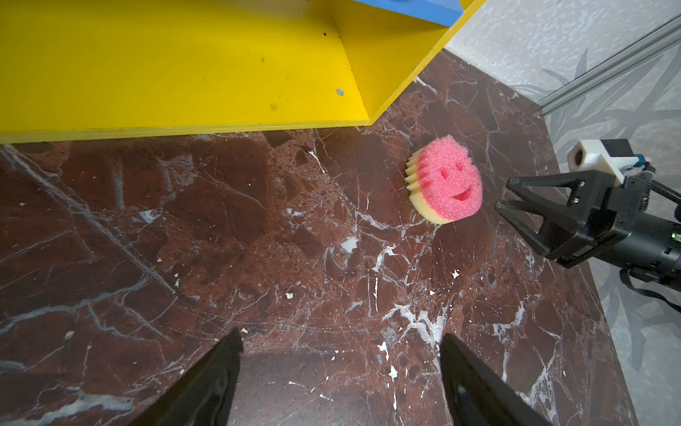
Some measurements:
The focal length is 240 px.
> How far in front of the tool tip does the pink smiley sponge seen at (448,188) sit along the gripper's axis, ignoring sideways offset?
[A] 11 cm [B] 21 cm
B
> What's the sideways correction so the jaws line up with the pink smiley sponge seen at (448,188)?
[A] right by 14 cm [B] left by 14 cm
A
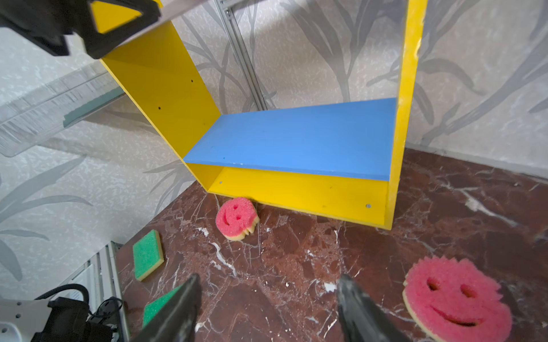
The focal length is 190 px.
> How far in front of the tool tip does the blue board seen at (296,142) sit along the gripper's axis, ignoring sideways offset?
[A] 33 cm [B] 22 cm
A
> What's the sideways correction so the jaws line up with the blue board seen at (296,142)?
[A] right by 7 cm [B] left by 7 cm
A
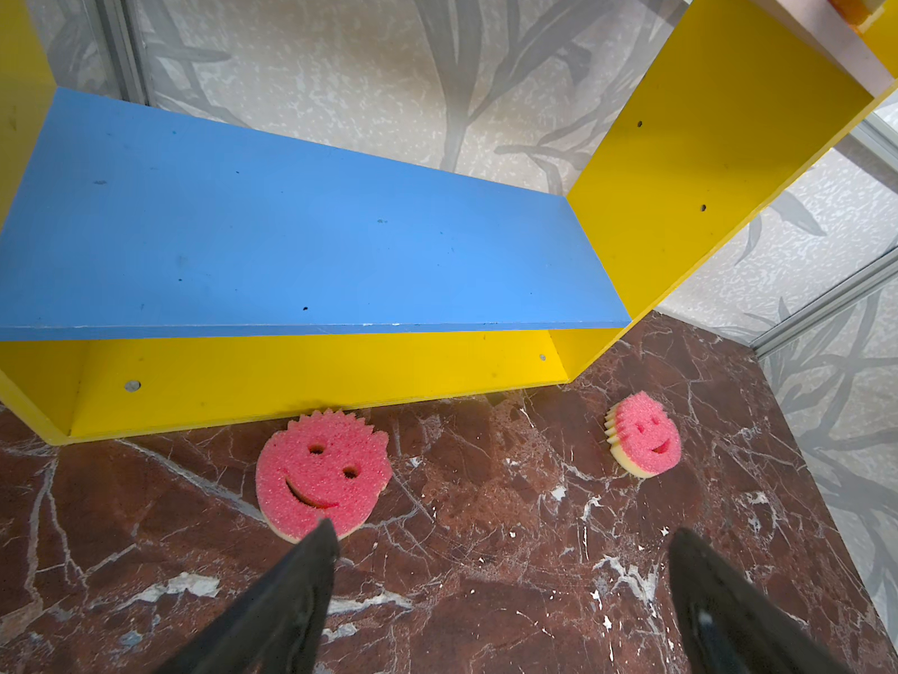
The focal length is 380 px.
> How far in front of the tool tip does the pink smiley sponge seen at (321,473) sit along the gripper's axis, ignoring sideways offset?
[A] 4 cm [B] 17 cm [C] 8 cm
B
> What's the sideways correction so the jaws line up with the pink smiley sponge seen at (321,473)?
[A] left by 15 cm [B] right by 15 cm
A
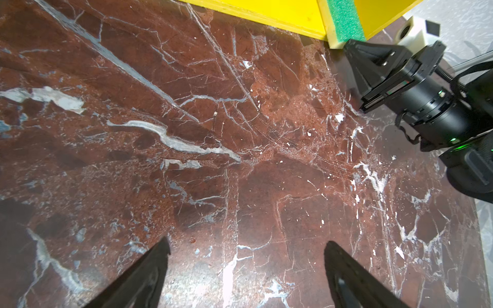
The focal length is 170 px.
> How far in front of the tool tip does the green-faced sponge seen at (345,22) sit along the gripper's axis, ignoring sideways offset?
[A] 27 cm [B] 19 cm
A
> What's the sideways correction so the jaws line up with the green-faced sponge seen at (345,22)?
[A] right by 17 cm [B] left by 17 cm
A
